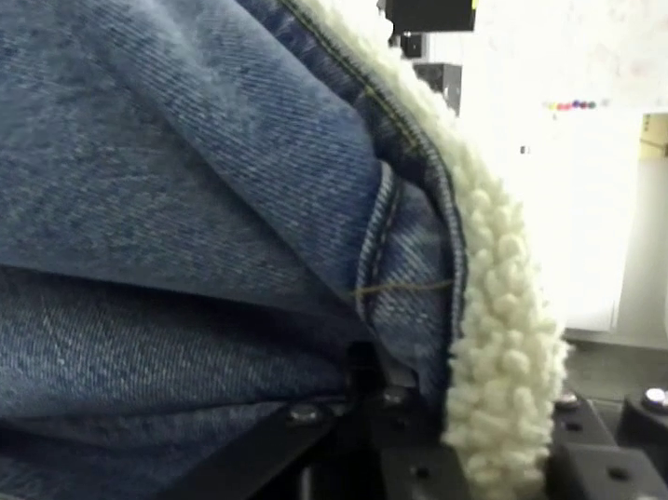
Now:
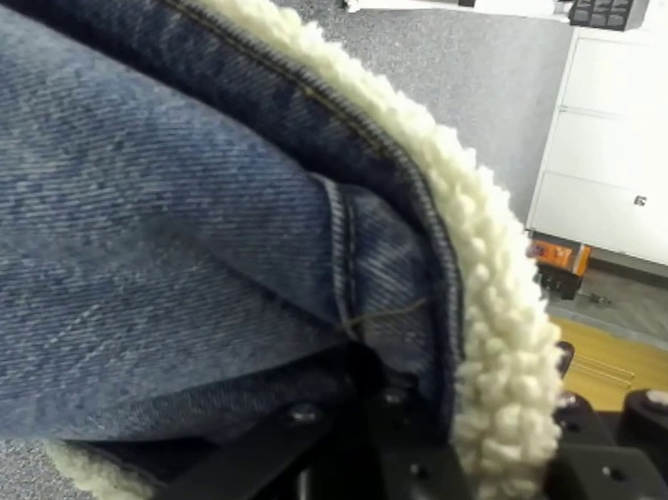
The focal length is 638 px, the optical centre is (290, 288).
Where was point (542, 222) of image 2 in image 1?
hidden
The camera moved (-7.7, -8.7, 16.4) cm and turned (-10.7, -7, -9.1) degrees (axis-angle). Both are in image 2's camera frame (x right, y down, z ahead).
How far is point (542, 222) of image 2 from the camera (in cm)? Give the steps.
Same point in image 1: hidden, so can't triangulate
Depth ≈ 674.6 cm
